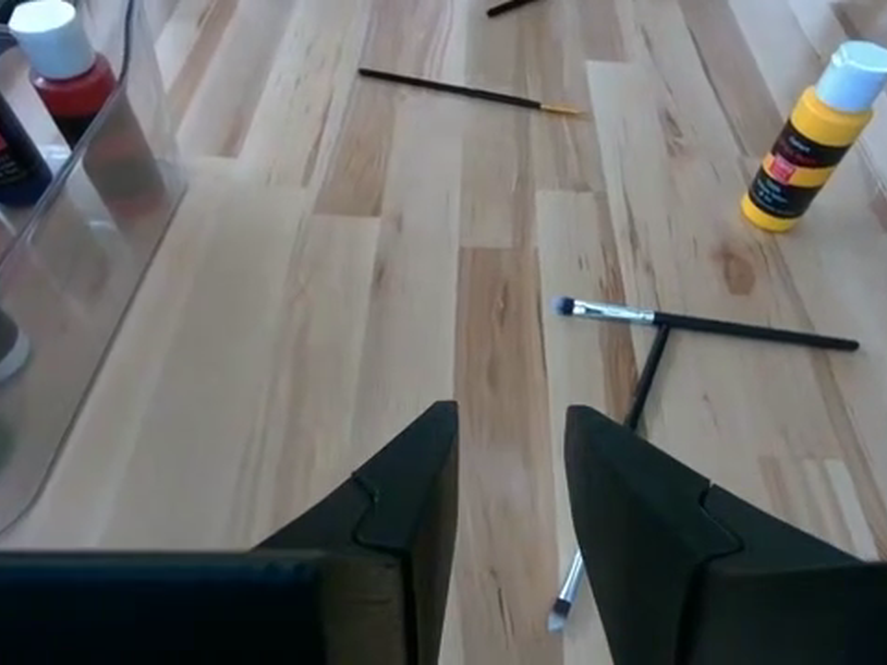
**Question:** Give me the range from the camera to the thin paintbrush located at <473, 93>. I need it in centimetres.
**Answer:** roughly 40.5 cm

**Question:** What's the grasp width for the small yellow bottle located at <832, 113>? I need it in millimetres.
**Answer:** roughly 31 mm

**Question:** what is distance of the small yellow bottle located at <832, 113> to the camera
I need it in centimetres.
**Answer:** roughly 28.7 cm

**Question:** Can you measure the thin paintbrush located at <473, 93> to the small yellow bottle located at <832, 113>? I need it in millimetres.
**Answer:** roughly 216 mm

